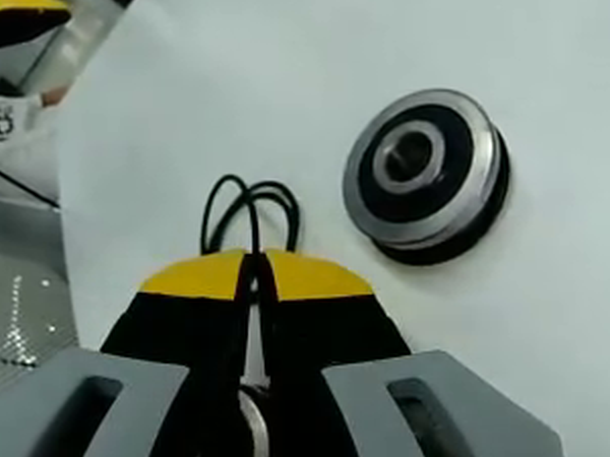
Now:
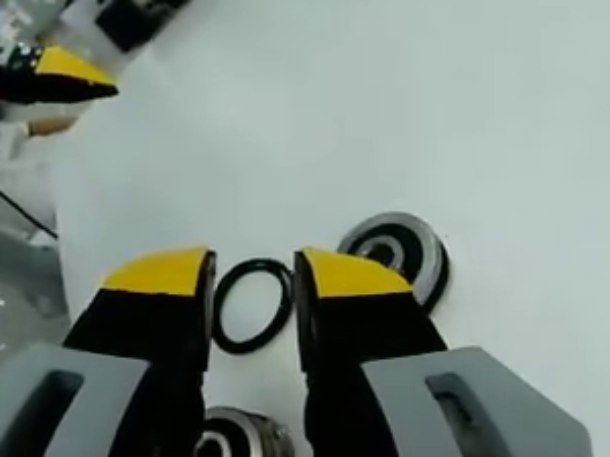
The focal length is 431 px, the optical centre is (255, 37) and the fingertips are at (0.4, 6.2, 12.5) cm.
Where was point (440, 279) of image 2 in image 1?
[500, 179]
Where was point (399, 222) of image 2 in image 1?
[437, 102]
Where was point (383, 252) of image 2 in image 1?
[415, 145]
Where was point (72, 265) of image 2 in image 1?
[74, 234]
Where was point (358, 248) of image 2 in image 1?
[381, 143]
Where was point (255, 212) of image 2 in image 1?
[261, 148]
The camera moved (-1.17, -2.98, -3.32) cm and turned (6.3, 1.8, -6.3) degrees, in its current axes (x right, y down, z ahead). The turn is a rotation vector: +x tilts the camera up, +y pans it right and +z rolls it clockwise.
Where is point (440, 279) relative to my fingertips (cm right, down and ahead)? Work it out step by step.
Match in image 1: (500, 179)
Lens distortion: too large to triangulate
Depth by eye ≈ 12.3 cm
Right of the camera ≈ 6.5 cm
Down from the camera ≈ 8.4 cm
Offset = (right, down, depth) - fingertips = (6.5, 8.4, 12.3) - (0.4, 6.2, 12.5) = (6.1, 2.2, -0.2) cm
Is that point where the fingertips would close? no
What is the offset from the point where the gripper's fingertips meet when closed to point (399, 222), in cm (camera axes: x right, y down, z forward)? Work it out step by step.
Match in image 1: (437, 102)
Lens distortion: too large to triangulate
Depth by eye ≈ 13.7 cm
Right of the camera ≈ 5.1 cm
Down from the camera ≈ 6.6 cm
Offset = (right, down, depth) - fingertips = (5.1, 6.6, 13.7) - (0.4, 6.2, 12.5) = (4.7, 0.4, 1.2) cm
Is that point where the fingertips would close? maybe
